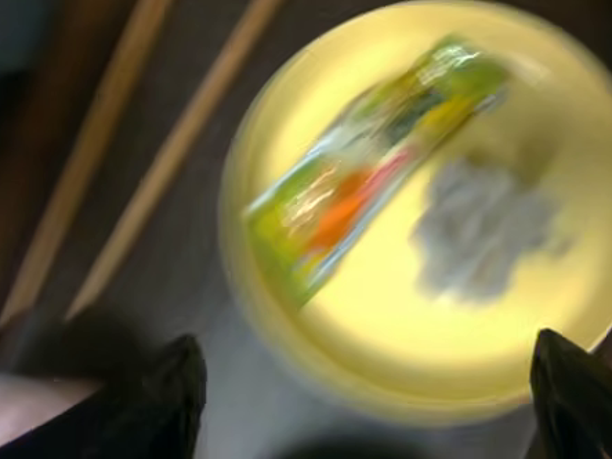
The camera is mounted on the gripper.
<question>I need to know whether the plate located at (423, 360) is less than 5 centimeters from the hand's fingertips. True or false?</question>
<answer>False</answer>
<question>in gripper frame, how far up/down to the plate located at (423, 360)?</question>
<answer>Down by 7.9 centimeters</answer>
